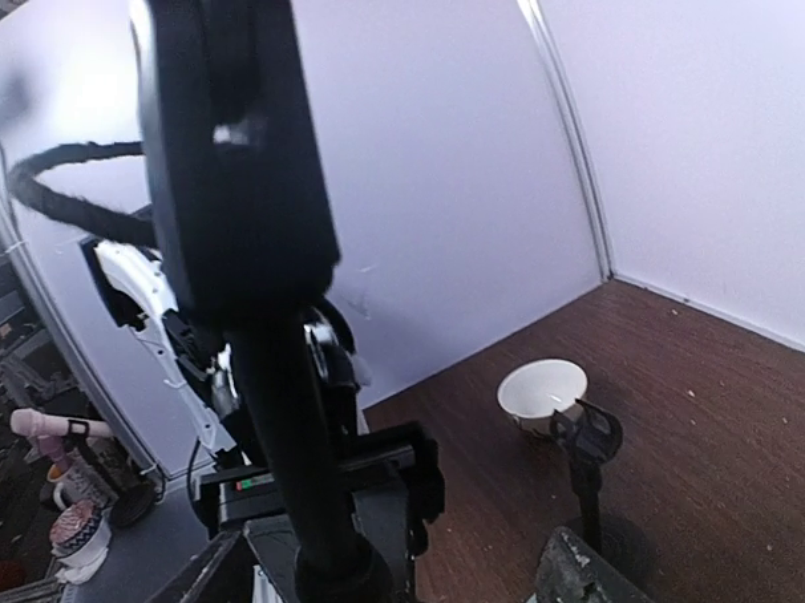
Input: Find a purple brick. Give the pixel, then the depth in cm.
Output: Not in this picture.
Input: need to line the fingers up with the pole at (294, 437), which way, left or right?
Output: left
